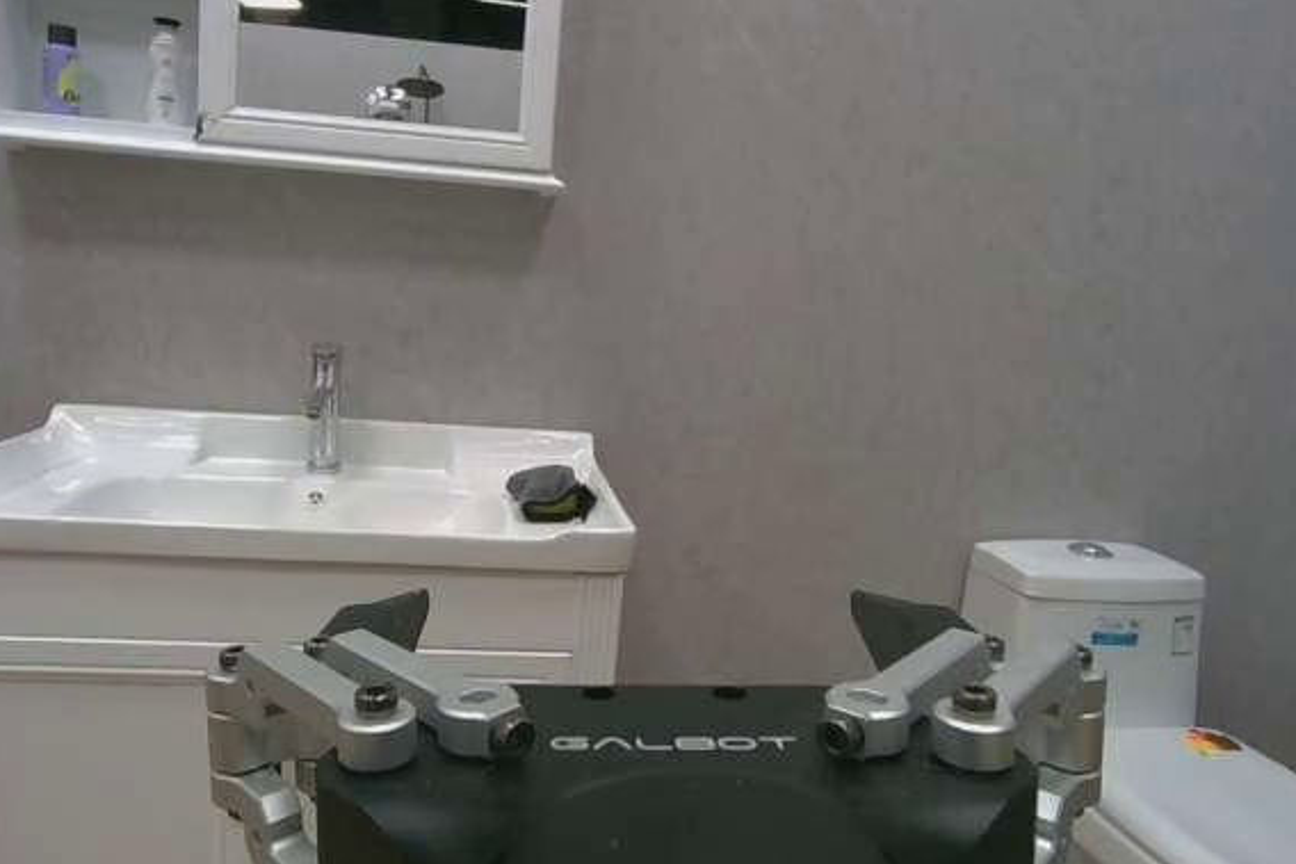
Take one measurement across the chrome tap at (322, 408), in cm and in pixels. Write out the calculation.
Real size ≈ 19.0 cm
Opposite edges: (322, 345), (322, 473)
Size in pixels = 473 - 345 = 128 px
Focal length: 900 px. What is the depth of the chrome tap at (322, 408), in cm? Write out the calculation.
Distance from the camera = focal length × real size / size in pixels = 900 × 19.0 / 128 = 133.6 cm
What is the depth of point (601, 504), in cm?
114.9
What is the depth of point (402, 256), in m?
1.36
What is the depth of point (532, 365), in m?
1.41
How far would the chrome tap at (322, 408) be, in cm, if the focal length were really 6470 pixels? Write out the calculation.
Distance from the camera = focal length × real size / size in pixels = 6470 × 19.0 / 128 = 960.4 cm
